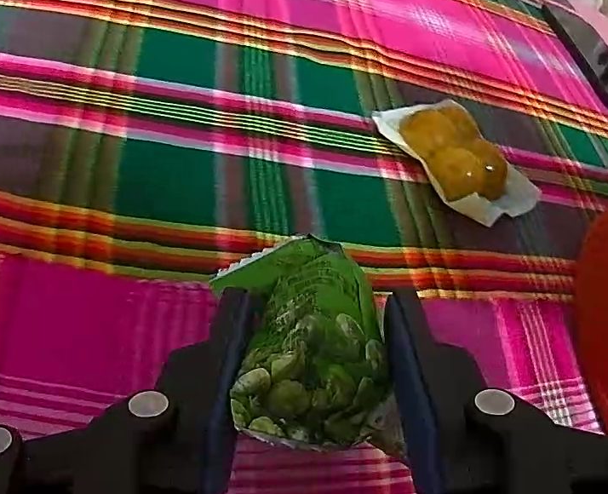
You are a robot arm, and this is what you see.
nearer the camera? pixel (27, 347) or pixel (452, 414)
Pixel (452, 414) is nearer the lens.
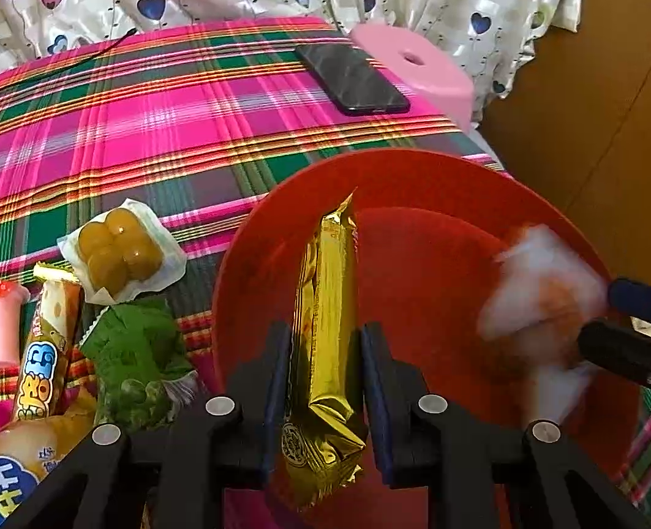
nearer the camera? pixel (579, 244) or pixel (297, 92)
Pixel (579, 244) is nearer the lens.
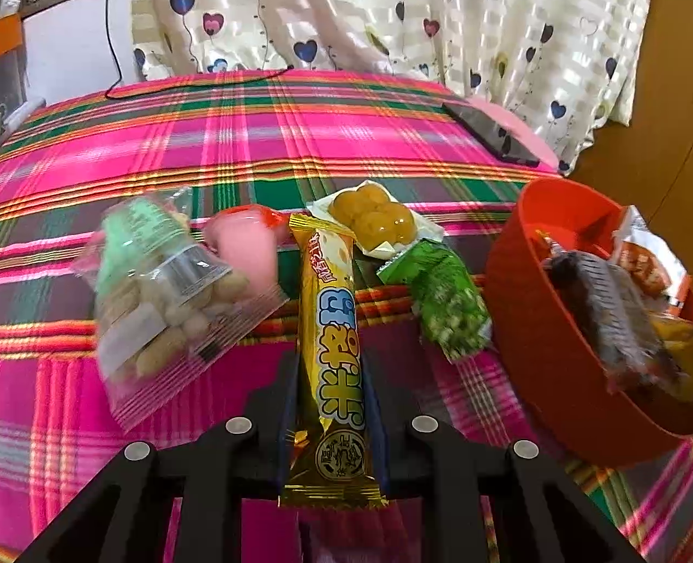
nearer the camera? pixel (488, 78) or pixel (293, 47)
Pixel (293, 47) is nearer the lens.
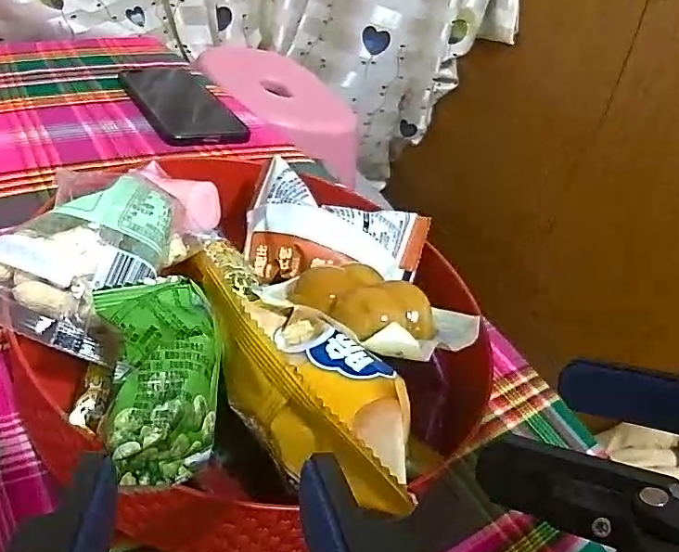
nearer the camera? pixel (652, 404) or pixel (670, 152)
Pixel (652, 404) is nearer the lens.
